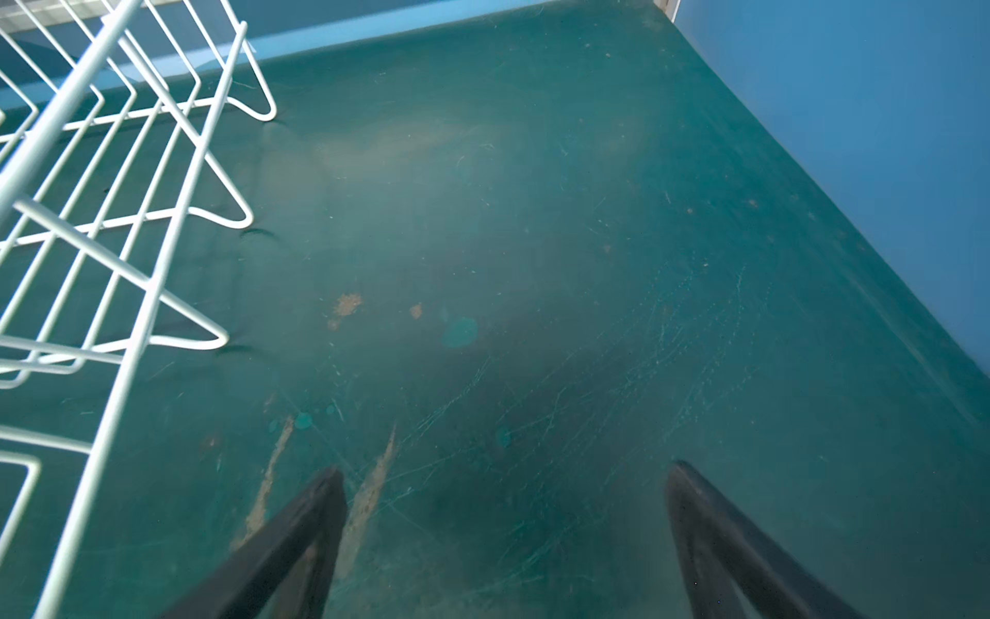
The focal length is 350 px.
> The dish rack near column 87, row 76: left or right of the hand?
Easy: left.
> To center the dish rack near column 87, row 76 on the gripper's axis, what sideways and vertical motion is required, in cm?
You'd move 14.0 cm to the left and 9.6 cm up.
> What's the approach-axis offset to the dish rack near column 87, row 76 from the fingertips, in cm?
Close to 7.1 cm.
